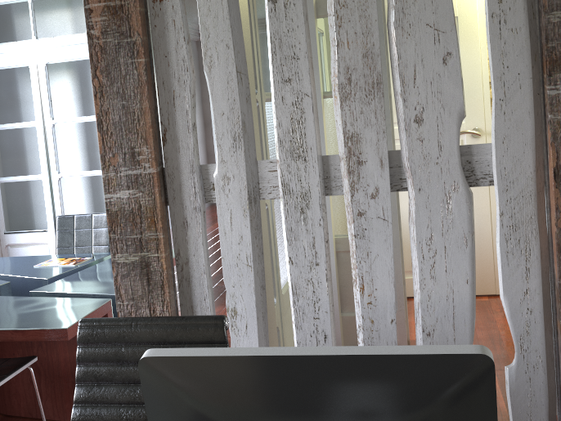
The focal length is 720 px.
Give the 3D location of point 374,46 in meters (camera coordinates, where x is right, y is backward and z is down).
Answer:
(0.26, -2.02, -0.46)

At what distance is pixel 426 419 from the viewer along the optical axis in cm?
96

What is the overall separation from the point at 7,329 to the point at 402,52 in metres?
2.25

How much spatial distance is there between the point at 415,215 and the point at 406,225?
354 cm

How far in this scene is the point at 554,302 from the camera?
2.05m

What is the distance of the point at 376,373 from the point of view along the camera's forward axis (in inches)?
38.0

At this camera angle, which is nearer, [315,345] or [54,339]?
[315,345]

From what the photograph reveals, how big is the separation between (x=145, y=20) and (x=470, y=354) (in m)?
1.54

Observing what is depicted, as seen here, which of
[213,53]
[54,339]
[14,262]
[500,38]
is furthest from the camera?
[14,262]

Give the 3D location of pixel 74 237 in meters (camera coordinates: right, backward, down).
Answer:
(-1.48, -5.13, 0.19)

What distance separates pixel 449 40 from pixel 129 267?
1.15 m

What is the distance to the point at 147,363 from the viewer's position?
3.37 ft

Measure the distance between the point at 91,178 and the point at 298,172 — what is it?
14.0ft

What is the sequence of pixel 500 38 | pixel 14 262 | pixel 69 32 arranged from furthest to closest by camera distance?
pixel 69 32 > pixel 14 262 > pixel 500 38

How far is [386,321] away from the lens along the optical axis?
214 cm

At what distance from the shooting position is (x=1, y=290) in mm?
4221

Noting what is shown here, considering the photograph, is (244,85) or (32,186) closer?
(244,85)

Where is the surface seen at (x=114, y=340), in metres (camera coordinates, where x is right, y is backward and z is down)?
(-0.44, -1.93, 0.35)

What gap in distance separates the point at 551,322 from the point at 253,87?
47.9 inches

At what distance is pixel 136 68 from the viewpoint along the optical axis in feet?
6.93

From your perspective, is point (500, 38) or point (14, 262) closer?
point (500, 38)

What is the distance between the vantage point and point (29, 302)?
3.74m

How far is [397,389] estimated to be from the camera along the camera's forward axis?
3.16ft
